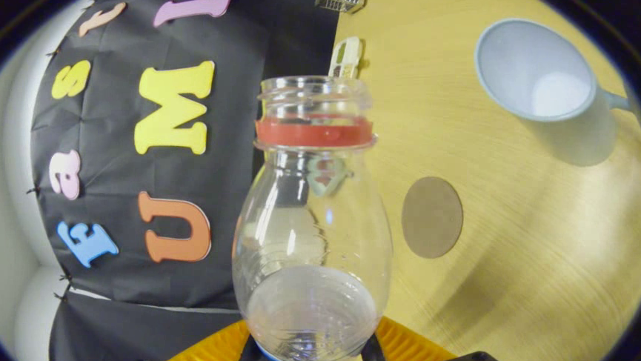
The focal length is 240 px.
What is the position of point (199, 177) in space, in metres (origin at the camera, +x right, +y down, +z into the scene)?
(-0.390, -0.022, 0.707)

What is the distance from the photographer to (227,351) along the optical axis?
7.4 centimetres

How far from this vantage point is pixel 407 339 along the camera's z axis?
8.4 cm

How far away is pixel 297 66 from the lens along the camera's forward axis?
2.289ft

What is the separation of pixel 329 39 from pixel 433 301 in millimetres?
881

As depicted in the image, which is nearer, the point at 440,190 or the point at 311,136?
the point at 311,136

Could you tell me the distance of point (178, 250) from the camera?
732mm

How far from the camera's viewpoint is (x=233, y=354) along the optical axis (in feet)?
0.237

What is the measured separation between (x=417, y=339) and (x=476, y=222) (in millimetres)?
142

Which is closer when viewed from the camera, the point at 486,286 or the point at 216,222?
the point at 486,286

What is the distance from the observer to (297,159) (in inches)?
2.62

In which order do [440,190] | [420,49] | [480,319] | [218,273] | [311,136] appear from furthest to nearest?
[218,273]
[420,49]
[440,190]
[480,319]
[311,136]

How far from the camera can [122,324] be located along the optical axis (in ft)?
1.785

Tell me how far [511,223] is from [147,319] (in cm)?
119.1

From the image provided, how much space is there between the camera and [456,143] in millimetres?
216

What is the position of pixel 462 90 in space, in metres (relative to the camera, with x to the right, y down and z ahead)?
(0.154, -0.119, 0.208)

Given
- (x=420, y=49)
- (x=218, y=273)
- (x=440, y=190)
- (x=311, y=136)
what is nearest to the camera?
(x=311, y=136)

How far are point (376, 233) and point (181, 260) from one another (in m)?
0.913

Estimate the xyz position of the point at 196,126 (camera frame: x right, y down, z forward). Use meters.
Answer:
(-0.385, -0.211, 0.665)

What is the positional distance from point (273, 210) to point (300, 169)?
0.016 m

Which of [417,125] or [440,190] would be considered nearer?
[440,190]

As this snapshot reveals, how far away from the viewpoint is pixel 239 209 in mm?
759
